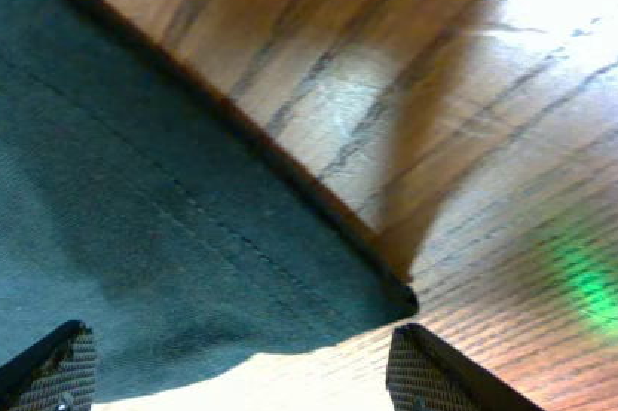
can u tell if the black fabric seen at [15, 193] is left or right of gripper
left
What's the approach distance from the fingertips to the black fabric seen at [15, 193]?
0.7 centimeters
